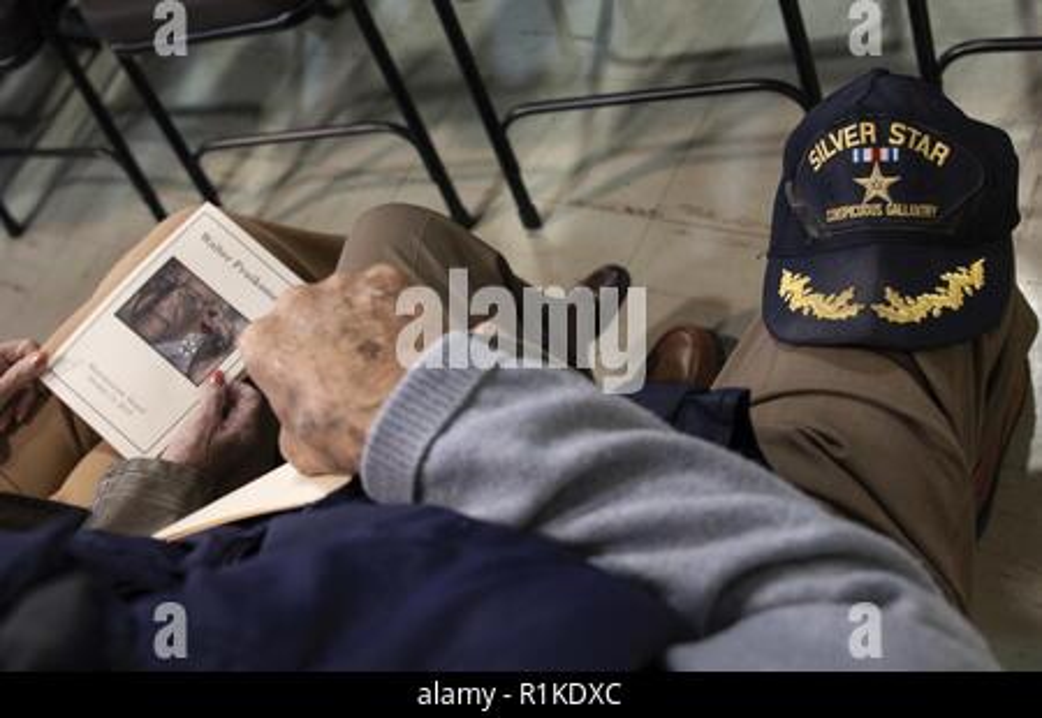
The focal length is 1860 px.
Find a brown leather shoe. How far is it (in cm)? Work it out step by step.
Position in the image: (686, 357)
Endpoints: (649, 364), (718, 353)
Apparent span = √((718 - 649)² + (364 - 353)²) = 70 px
Actual span ≈ 7.7 cm
Distance = focal length × actual span / apparent span = 1860 × 7.7 / 70 = 204.6 cm
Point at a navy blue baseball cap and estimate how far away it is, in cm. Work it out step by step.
Position in the image: (892, 221)
Endpoints: (850, 343), (934, 86)
Apparent span = √((934 - 850)² + (343 - 86)²) = 270 px
Actual span ≈ 24.7 cm
Distance = focal length × actual span / apparent span = 1860 × 24.7 / 270 = 170.2 cm
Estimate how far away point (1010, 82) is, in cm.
223.3
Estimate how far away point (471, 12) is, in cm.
267.8
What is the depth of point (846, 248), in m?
1.70
